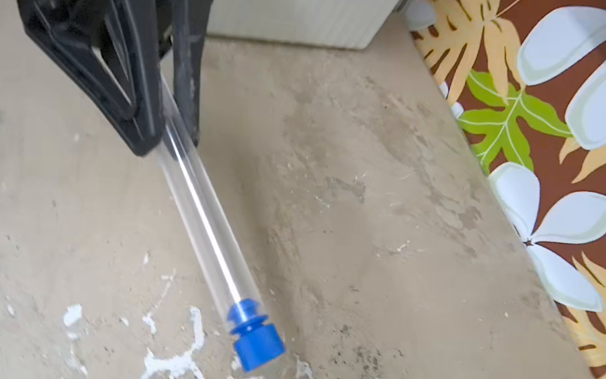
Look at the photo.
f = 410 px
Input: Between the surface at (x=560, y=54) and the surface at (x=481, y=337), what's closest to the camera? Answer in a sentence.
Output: Checking the surface at (x=560, y=54) against the surface at (x=481, y=337), the one with less depth is the surface at (x=481, y=337).
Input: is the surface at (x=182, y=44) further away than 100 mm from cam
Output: yes
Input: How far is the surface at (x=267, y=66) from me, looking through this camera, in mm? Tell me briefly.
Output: The depth of the surface at (x=267, y=66) is 561 mm.
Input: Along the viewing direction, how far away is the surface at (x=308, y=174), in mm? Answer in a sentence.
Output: The camera is separated from the surface at (x=308, y=174) by 489 mm.
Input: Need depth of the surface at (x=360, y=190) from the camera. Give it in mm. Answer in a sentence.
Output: The surface at (x=360, y=190) lies at roughly 516 mm from the camera.
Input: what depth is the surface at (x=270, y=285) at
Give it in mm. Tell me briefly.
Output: The surface at (x=270, y=285) is at a depth of 386 mm.
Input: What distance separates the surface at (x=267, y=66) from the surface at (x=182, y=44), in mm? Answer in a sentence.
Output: From the surface at (x=267, y=66) to the surface at (x=182, y=44) it is 406 mm.
